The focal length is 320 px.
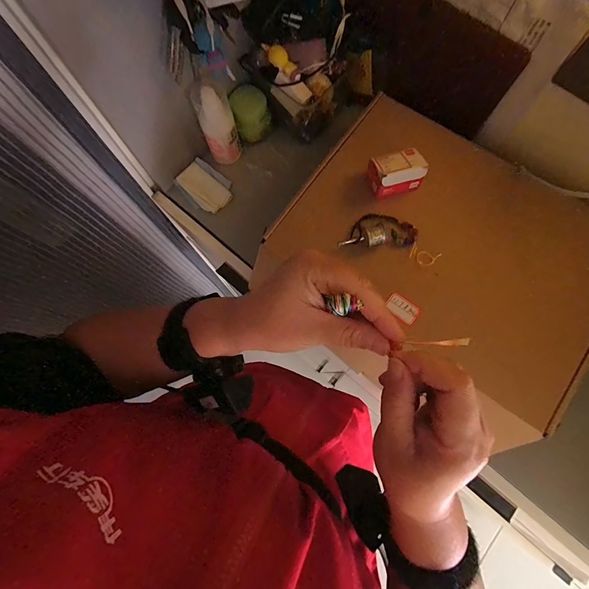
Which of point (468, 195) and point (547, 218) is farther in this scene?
point (468, 195)

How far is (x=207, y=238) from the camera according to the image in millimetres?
572

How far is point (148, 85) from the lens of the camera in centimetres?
37.5

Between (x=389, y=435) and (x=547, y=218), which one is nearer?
(x=389, y=435)

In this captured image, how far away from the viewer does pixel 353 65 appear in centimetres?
44.6

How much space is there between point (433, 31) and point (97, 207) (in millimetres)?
503

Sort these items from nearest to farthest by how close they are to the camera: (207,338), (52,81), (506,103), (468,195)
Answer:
1. (207,338)
2. (52,81)
3. (506,103)
4. (468,195)

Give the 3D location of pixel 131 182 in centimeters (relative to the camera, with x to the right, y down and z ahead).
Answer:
(-23.6, -16.2, 45.9)

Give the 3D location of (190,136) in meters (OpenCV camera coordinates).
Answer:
(-0.147, -0.224, 0.449)

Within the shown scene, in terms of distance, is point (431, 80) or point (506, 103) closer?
point (506, 103)

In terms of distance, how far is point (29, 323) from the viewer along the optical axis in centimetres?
46.5

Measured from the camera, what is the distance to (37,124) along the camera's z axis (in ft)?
1.065

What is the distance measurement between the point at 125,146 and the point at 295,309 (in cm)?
36.4

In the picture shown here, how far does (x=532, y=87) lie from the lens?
0.345 meters

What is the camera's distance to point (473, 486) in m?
0.457

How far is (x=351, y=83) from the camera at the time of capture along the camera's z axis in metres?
0.461

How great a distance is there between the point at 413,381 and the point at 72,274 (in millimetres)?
508

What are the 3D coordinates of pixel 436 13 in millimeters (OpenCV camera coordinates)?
(174, -344, 389)

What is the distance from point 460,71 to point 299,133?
22.5 cm

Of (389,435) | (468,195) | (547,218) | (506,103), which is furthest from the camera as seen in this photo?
(468,195)

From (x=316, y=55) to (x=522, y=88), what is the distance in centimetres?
24.7

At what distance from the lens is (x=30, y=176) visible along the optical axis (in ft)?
1.192

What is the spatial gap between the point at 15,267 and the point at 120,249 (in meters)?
0.135
